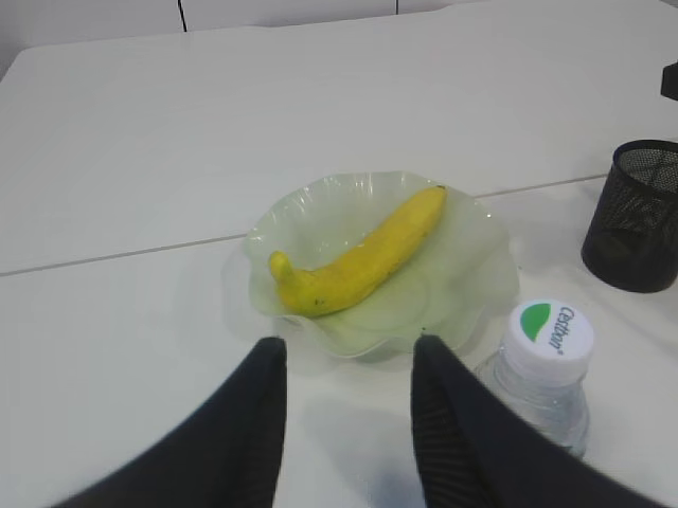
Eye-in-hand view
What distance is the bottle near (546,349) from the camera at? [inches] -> About 7.5 in.
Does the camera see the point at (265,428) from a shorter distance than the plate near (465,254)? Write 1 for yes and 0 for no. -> 1
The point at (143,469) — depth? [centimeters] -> 7.0 cm from the camera.
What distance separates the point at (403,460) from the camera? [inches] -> 13.4 in from the camera.
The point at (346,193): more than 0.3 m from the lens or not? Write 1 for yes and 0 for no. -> 1
